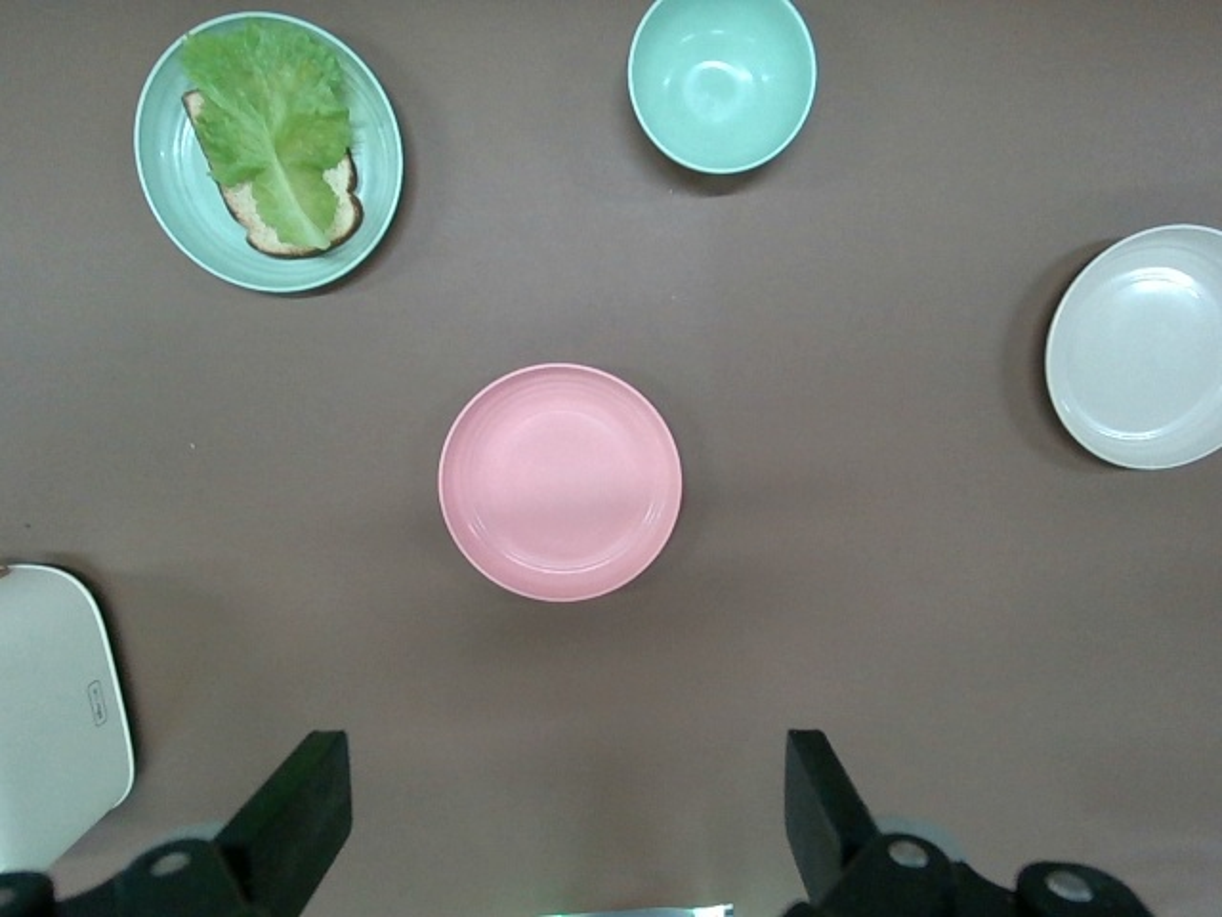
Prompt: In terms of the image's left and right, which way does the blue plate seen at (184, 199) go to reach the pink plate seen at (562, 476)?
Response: right

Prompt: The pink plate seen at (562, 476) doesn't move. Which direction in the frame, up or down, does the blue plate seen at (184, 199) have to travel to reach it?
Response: down

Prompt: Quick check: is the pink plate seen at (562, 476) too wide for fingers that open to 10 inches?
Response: No

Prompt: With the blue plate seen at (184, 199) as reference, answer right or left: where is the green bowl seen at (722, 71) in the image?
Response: right

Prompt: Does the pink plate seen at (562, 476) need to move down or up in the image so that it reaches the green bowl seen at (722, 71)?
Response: up

